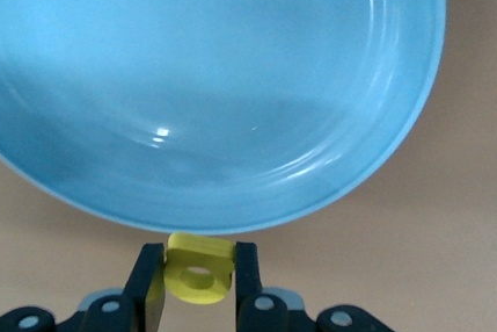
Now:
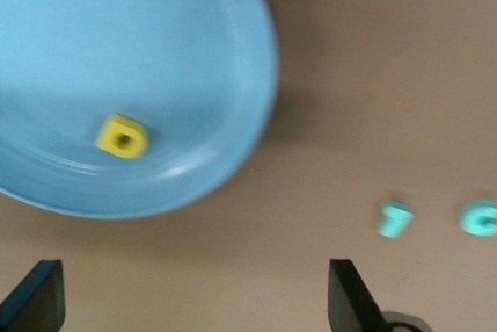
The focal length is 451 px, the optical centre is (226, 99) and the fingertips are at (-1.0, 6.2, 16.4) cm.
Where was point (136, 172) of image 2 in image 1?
[228, 178]
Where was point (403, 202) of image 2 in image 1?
out of view
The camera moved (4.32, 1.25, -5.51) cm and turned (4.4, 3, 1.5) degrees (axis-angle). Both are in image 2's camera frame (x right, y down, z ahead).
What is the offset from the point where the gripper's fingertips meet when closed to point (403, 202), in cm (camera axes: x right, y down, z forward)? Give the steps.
In image 1: out of view, so can't triangulate
Depth: about 29.4 cm
Right of the camera: about 11.7 cm
Down from the camera: about 6.8 cm
From the fingertips = (right, down, depth) - fingertips = (11.7, 6.8, 29.4) - (-1.0, 6.2, 16.4) = (12.7, 0.6, 13.0) cm
If I closed now, would that point be between the fingertips? no
